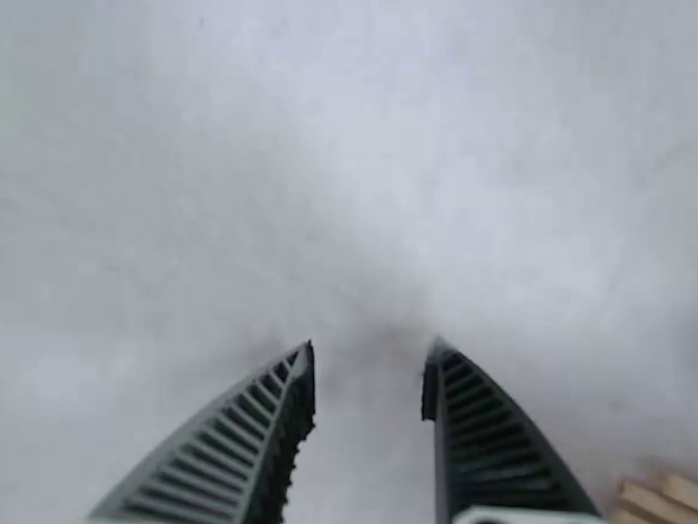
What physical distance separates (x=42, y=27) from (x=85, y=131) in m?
0.020

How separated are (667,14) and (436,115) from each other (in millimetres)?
45

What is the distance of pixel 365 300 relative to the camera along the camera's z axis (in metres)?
0.110

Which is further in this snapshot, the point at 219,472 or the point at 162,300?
the point at 162,300

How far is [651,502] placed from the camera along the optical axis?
0.379ft

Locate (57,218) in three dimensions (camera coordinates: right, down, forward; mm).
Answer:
(-57, -8, 104)

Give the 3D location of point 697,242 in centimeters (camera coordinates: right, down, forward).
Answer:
(6.9, -0.4, 11.0)

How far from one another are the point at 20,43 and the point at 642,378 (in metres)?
0.140

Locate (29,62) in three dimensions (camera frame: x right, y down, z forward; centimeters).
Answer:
(-5.9, -3.7, 9.8)

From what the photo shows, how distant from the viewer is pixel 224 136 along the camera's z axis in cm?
10.2

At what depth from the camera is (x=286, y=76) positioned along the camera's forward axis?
0.327ft

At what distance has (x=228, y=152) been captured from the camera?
0.102m

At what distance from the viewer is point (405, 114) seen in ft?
0.334

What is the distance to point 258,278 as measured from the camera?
0.108 meters

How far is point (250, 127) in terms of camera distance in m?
0.101

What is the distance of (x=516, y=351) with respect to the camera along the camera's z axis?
0.114 meters

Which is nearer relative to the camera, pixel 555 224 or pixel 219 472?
pixel 219 472

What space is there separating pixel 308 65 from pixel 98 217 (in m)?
0.050

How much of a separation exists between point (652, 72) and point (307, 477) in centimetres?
10.6

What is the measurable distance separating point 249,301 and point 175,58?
1.89 inches
